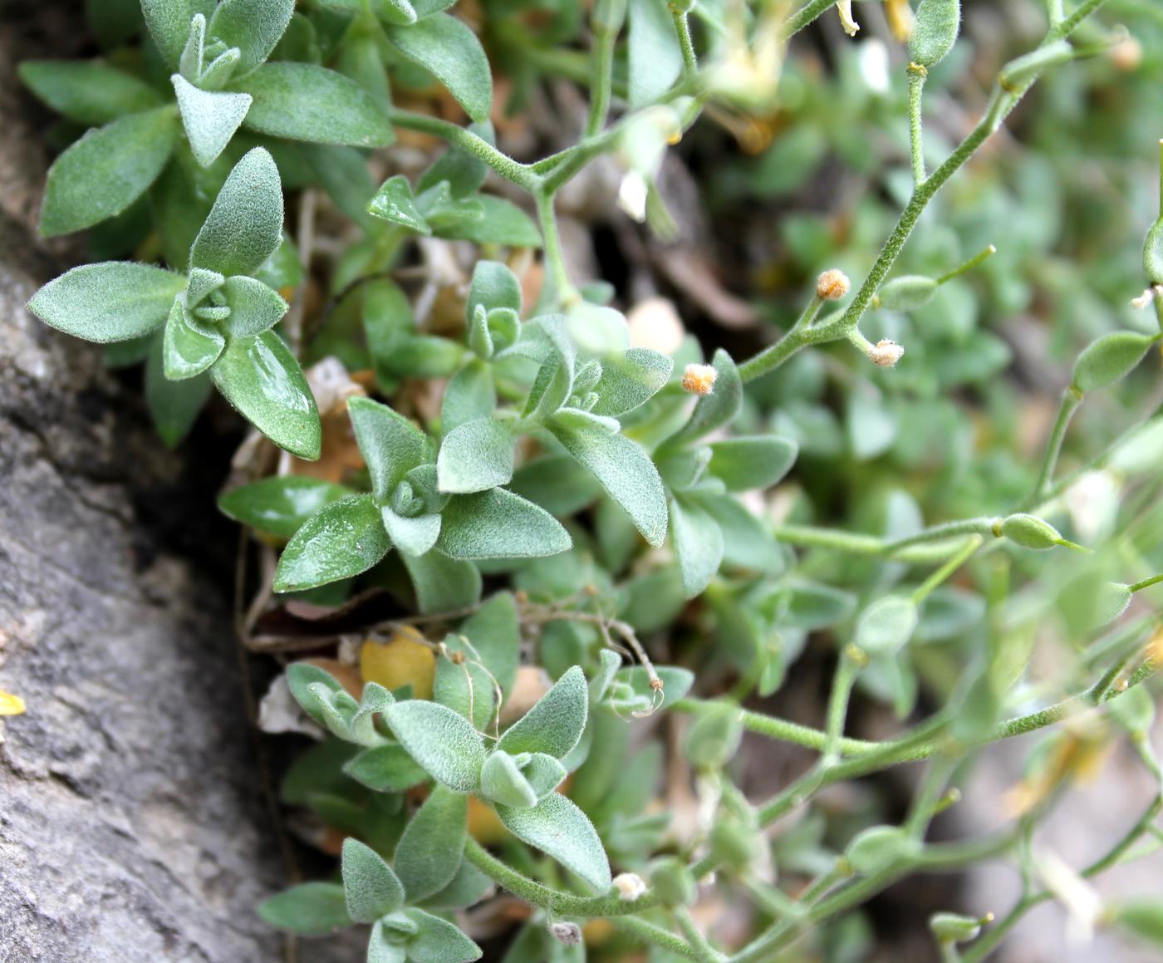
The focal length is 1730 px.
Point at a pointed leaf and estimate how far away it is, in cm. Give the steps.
Position in the image: (108, 300)
Opposite edges: (28, 308), (180, 291)
Apparent size = √((180 - 28)² + (308 - 291)²) = 153 px
True size ≈ 1.0 cm
Depth = focal length × true size / apparent size = 1730 × 1.0 / 153 = 11.3 cm
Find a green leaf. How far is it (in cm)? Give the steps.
Position in the image: (313, 106)
Opposite edges: (232, 84), (391, 128)
Apparent size = √((391 - 232)² + (128 - 84)²) = 165 px
True size ≈ 1.2 cm
Depth = focal length × true size / apparent size = 1730 × 1.2 / 165 = 12.6 cm
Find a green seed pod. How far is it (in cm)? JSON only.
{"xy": [1110, 360], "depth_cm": 12.0}
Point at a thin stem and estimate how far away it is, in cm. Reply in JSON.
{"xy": [916, 121], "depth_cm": 11.5}
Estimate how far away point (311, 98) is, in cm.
12.0
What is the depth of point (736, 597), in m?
0.142
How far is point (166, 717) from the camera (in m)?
0.130
